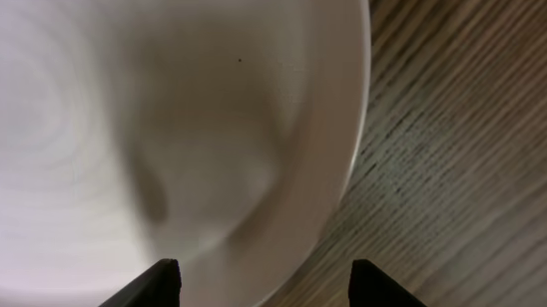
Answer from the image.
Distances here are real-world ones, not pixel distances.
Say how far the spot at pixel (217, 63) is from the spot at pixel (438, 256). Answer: 10.7 centimetres
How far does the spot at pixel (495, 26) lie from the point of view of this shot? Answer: 8.9 centimetres
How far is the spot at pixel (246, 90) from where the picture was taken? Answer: 9.1 centimetres
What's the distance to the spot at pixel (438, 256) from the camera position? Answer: 12.4 centimetres
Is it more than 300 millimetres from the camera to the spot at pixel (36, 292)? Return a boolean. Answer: False
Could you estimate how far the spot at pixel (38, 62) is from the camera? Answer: 8.3 centimetres
